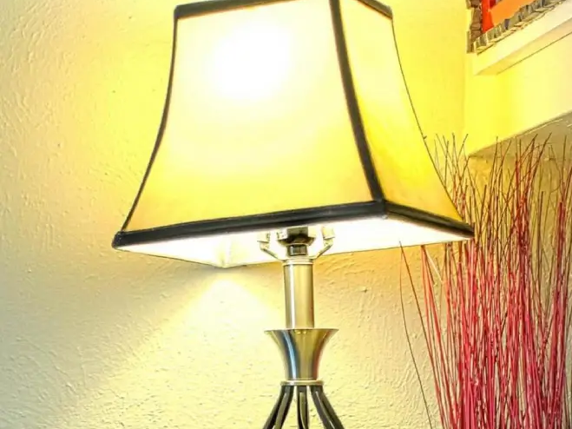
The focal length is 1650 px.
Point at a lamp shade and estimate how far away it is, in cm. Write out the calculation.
Position in the image: (286, 134)
Opposite edges: (150, 160), (413, 110)
Size in pixels = √((413 − 150)² + (160 − 110)²) = 268 px
Physical size ≈ 22.3 cm
Distance from the camera = focal length × physical size / size in pixels = 1650 × 22.3 / 268 = 137.3 cm
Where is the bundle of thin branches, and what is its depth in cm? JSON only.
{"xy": [504, 293], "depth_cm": 151.7}
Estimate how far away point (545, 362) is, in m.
1.514
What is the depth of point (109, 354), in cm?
156.3
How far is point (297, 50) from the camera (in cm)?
137.6
